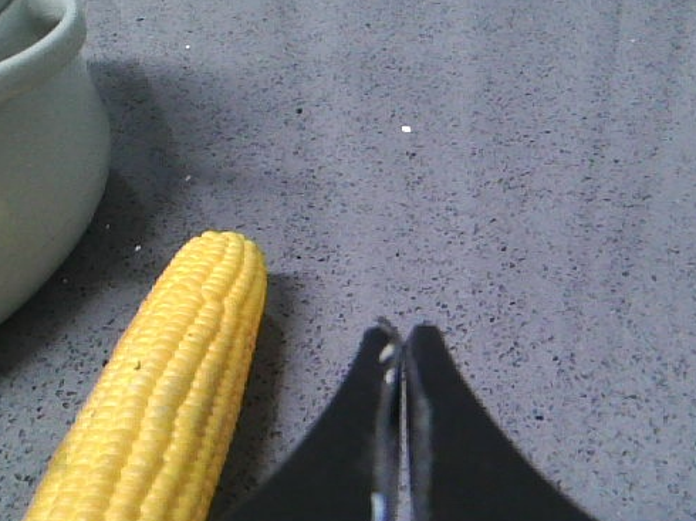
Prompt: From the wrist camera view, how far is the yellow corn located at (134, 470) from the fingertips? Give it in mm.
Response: I'd put it at 118 mm.

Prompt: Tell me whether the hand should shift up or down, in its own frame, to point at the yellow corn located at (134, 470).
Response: It's down in the gripper's frame.

